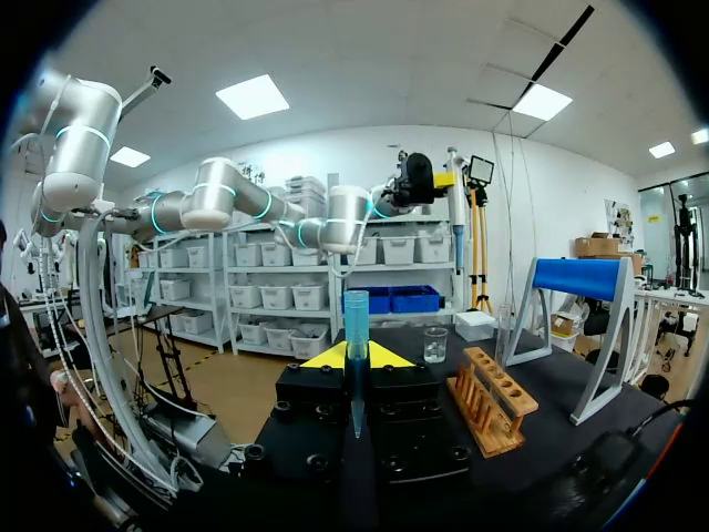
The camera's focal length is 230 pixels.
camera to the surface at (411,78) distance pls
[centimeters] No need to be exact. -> 164 cm.
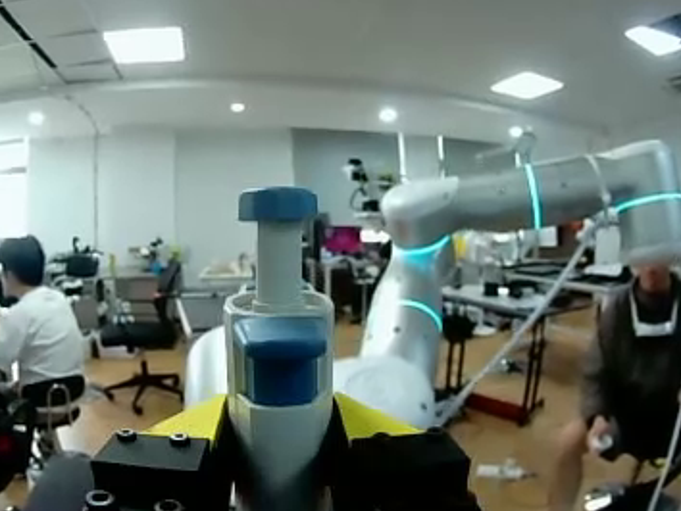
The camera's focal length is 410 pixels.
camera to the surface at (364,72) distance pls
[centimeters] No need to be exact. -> 365 cm.
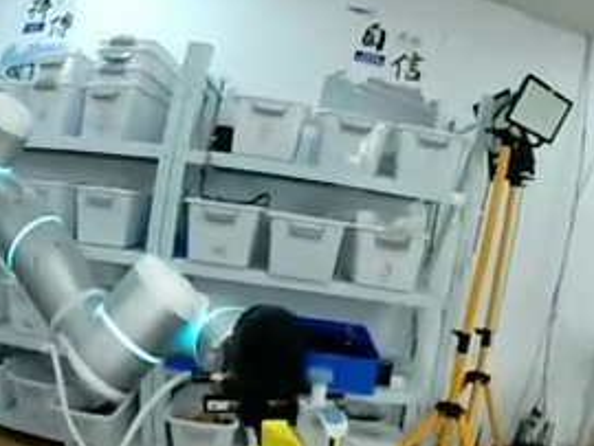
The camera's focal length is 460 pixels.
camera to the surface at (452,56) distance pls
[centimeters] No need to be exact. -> 230 cm.
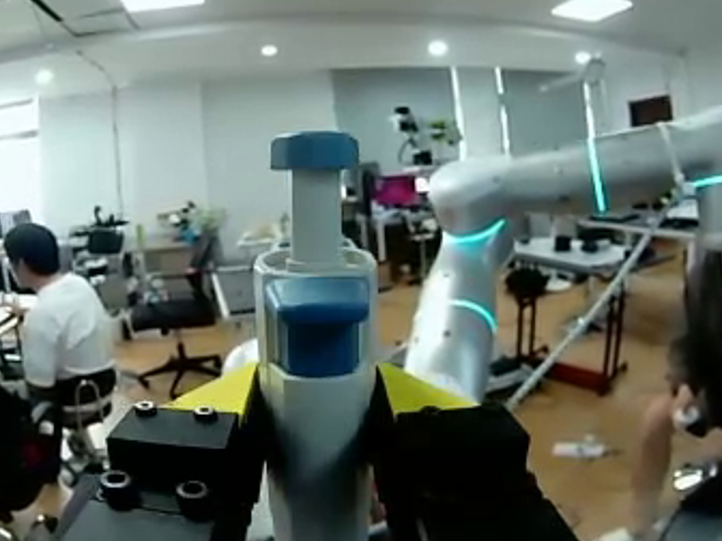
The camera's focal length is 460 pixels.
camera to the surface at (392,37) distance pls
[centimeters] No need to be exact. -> 397 cm.
